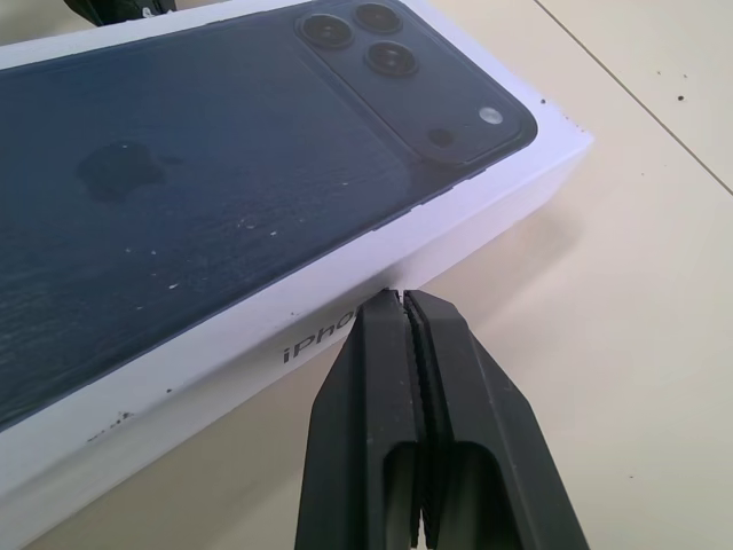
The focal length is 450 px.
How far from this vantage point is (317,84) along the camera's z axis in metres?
0.12

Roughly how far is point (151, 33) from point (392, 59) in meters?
0.06

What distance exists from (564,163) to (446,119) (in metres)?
0.03

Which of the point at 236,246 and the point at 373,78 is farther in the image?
the point at 373,78

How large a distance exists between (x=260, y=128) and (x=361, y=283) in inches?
1.78

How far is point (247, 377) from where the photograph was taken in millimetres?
90

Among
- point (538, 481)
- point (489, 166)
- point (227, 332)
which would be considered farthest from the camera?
point (489, 166)

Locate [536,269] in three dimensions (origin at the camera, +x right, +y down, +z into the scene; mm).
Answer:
(58, -2, 149)

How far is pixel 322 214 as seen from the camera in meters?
0.10

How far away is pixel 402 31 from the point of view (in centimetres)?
13.4

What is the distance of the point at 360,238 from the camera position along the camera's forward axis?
0.09 meters

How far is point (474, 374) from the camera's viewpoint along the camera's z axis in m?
0.07

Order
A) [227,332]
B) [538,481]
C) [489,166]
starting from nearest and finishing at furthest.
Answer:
[538,481] < [227,332] < [489,166]

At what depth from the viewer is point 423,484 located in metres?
0.06

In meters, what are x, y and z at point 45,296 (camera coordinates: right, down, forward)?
(-0.054, 0.004, 0.077)

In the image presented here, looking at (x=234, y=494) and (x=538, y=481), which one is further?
(x=234, y=494)

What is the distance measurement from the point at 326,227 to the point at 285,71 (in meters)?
0.05

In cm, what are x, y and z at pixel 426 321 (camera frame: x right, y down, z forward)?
(1.2, 0.8, 7.9)

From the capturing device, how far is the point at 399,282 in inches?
3.99

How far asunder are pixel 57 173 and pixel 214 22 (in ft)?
0.20

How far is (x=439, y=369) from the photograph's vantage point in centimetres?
6.7

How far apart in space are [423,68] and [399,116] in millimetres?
23

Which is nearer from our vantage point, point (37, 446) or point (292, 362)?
point (37, 446)
